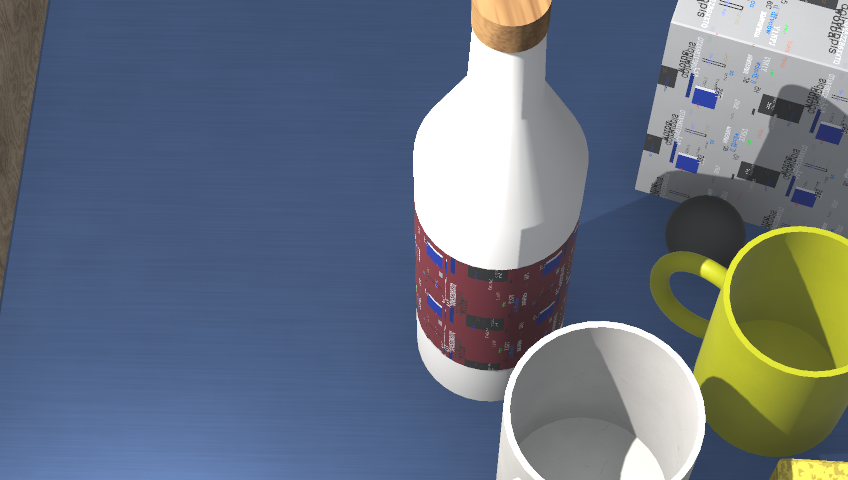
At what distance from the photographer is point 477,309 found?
2.501ft

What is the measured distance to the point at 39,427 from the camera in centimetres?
85.1

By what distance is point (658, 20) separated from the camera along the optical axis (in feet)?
3.188

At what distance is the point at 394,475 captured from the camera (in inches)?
32.99

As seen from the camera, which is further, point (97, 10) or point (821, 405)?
point (97, 10)

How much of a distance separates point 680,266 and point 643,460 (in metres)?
0.107

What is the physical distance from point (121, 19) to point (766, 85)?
394 millimetres

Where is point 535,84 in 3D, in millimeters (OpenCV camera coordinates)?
(44, -61, 644)

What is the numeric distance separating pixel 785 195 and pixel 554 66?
0.538 feet

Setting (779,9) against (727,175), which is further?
(727,175)

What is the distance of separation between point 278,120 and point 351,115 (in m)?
0.042

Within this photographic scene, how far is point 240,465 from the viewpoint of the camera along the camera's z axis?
841mm

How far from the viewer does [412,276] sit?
89.2cm

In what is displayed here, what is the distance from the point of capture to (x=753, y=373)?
771 mm

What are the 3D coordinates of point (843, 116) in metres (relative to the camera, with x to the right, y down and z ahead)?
(0.203, -0.060, 0.794)

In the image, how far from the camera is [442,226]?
0.710 m

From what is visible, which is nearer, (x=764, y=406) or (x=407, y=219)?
(x=764, y=406)

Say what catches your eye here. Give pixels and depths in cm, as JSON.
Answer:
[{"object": "mug", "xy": [781, 323], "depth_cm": 87.3}]
